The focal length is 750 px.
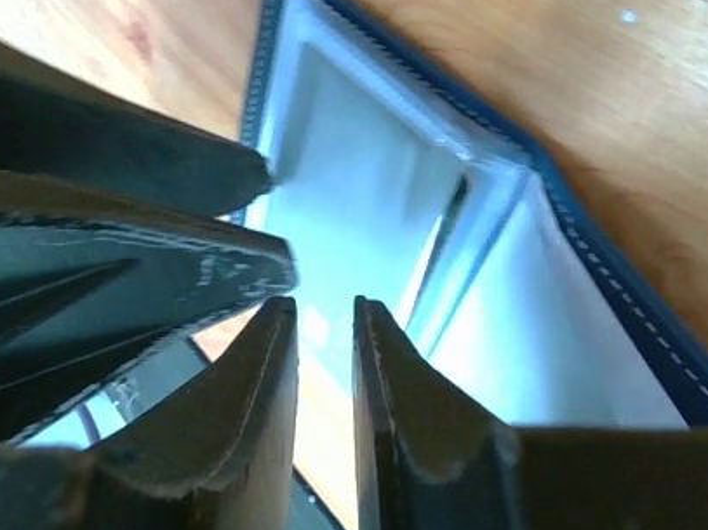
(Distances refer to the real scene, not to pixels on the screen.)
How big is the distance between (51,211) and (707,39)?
0.365 feet

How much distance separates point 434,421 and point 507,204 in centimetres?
7.1

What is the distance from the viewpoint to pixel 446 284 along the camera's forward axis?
165 millimetres

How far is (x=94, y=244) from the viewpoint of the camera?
0.138m

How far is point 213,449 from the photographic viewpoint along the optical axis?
0.076m

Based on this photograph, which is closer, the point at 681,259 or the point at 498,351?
the point at 681,259

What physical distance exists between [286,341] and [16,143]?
0.085 metres

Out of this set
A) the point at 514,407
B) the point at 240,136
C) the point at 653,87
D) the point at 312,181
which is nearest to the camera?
the point at 653,87

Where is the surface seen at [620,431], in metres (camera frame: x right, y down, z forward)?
(0.013, 0.008, 0.036)

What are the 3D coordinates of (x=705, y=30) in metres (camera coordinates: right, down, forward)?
(0.053, -0.036, 0.114)

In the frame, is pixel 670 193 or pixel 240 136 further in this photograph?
pixel 240 136

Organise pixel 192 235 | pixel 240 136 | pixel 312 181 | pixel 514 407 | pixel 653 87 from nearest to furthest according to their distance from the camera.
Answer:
1. pixel 653 87
2. pixel 192 235
3. pixel 514 407
4. pixel 312 181
5. pixel 240 136

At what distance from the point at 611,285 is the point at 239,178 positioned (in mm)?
91

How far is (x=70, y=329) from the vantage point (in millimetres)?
150

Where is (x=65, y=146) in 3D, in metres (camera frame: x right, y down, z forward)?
(-0.066, -0.027, 0.165)

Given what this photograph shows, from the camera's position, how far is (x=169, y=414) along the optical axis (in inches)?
3.49

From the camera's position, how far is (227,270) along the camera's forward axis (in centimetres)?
15.3

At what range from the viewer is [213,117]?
0.777 ft

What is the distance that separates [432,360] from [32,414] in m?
0.091

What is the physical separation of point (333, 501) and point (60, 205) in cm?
17.0

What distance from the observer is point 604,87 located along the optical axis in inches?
5.11

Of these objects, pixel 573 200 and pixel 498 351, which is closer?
pixel 573 200

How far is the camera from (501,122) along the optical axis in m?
0.148
